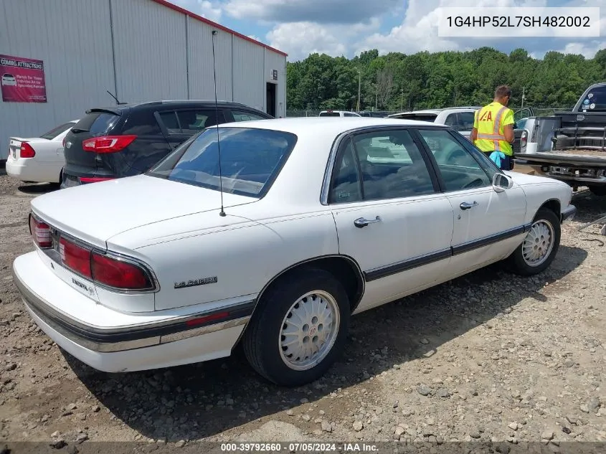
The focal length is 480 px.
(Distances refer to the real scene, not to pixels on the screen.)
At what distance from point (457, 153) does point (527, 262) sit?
4.86ft

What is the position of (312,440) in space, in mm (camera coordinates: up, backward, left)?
(-1114, -2496, -49)

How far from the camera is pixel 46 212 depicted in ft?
9.21

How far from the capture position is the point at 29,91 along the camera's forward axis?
1322 centimetres

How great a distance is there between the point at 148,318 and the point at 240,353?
1.22m

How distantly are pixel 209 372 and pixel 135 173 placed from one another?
130 inches

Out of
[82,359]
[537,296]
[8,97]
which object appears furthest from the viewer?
[8,97]

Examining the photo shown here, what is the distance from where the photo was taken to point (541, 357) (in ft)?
11.0

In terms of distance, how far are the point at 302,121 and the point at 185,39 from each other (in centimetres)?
1703

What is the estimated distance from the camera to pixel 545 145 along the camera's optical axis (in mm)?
8211

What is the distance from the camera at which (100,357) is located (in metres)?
2.26

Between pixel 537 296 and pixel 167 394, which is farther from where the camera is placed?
pixel 537 296

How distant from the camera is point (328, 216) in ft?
9.34

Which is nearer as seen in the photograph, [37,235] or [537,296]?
[37,235]

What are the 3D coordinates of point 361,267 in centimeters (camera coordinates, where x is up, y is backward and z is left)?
(-26, -304, -37)

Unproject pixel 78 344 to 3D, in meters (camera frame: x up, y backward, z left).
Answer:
(-0.57, -2.33, 1.10)

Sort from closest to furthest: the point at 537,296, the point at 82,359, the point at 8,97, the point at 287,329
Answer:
the point at 82,359
the point at 287,329
the point at 537,296
the point at 8,97

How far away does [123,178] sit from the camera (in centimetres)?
359

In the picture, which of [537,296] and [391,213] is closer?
[391,213]

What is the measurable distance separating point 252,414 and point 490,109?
5505 millimetres

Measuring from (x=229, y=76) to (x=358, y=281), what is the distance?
20200mm

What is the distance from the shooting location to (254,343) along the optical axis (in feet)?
8.68

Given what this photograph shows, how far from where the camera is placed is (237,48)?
22.0 meters
